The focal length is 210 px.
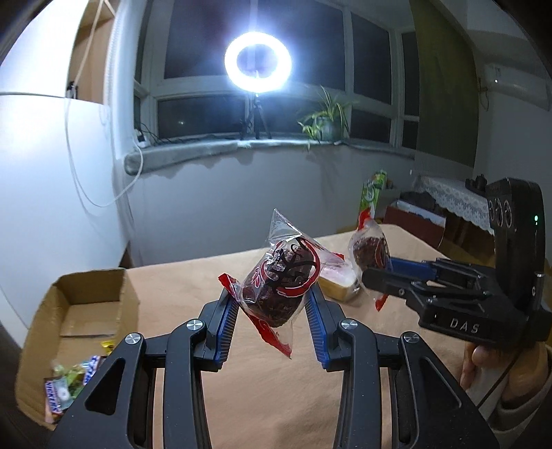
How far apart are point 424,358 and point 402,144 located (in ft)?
8.309

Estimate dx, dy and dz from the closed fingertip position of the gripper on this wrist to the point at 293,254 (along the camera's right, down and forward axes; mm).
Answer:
(11, -23, -27)

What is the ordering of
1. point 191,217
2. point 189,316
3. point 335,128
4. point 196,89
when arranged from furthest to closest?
point 196,89 > point 335,128 > point 191,217 > point 189,316

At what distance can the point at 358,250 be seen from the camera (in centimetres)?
15.9

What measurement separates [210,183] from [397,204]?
87.2 cm

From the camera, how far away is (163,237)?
76.2 centimetres

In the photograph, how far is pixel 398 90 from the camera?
1607 mm

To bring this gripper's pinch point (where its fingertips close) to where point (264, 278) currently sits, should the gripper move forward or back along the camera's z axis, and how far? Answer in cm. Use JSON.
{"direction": "back", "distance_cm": 3.5}

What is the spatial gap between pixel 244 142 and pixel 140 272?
1.884 ft

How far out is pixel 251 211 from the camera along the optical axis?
2.787 feet

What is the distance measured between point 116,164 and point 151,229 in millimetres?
288

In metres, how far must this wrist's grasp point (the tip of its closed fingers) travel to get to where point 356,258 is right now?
0.075

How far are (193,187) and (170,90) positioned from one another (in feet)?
3.112

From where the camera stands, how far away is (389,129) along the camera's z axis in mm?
1856

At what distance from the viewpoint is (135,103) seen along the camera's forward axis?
2.948 feet

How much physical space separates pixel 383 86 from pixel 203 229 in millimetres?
2187

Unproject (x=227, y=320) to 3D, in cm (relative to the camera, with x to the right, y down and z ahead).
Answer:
(-1.9, 3.9, 8.4)

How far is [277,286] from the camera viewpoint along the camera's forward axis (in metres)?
0.092

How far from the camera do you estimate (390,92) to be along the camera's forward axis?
1.640 meters

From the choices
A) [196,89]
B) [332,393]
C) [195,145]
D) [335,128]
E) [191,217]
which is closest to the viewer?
[332,393]

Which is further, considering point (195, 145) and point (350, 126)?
point (350, 126)

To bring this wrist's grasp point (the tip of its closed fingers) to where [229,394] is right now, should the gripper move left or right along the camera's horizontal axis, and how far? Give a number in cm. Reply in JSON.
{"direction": "left", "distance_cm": 4.7}

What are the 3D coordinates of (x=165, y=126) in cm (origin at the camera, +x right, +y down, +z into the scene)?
(-74.3, -71.7, 122.0)

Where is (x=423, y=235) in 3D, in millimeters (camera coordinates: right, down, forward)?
(686, 24, 790)

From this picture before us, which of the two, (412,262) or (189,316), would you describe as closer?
(412,262)

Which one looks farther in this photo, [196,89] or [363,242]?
[196,89]

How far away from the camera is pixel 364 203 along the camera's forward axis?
3.441 feet
